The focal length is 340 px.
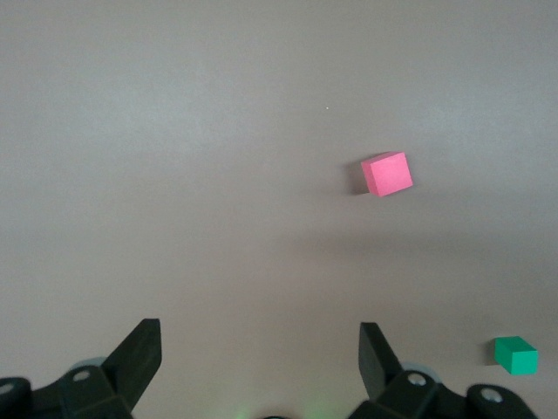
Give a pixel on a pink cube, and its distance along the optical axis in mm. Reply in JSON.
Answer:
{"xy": [385, 174], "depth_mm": 560}

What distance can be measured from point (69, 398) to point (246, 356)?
63.4cm

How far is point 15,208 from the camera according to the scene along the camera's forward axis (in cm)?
61.6

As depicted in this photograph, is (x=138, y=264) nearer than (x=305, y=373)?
Yes

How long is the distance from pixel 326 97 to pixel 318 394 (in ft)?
1.948

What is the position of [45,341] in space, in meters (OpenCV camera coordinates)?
(-0.471, 0.256, 0.668)

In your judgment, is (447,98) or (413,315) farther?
(413,315)

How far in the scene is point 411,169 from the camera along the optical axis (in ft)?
2.035

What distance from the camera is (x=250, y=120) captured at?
598mm

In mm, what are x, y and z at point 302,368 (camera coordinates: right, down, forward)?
(42, 319, 690)

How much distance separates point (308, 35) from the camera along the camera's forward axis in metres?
0.574

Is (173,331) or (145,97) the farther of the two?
(173,331)

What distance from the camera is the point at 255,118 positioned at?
1.959ft

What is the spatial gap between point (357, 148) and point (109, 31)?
18.54 inches

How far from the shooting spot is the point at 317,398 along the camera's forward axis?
0.704m

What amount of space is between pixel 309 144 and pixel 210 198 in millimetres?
205

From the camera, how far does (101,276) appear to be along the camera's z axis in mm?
645

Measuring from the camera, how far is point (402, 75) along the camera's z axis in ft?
1.932
